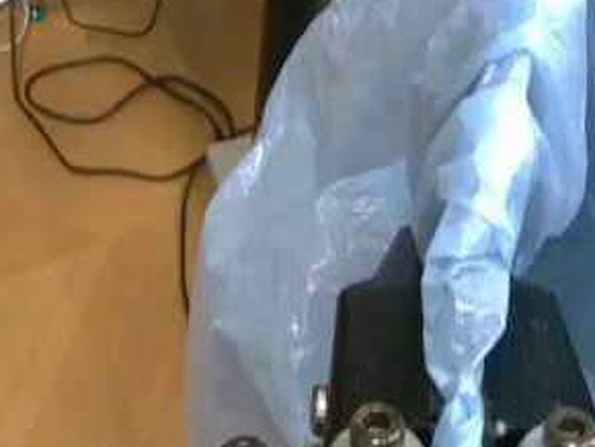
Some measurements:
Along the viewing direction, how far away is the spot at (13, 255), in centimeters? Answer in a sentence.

Along the camera's viewing axis, the spot at (13, 255) is 100.4 cm out.

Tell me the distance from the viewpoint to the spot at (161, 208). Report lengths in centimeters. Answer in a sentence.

The range from the camera to the spot at (161, 208) is 106.6 cm.

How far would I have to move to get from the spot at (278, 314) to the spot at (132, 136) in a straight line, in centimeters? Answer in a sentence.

The 3D distance between the spot at (278, 314) and the spot at (132, 136) comes to 101.5 cm.

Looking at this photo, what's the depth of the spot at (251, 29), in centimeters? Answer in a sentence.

The camera sees the spot at (251, 29) at a depth of 125.5 cm.

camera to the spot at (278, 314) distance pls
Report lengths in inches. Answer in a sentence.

In camera coordinates, the spot at (278, 314) has a depth of 5.8 in.

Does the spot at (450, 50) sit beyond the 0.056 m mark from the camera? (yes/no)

yes

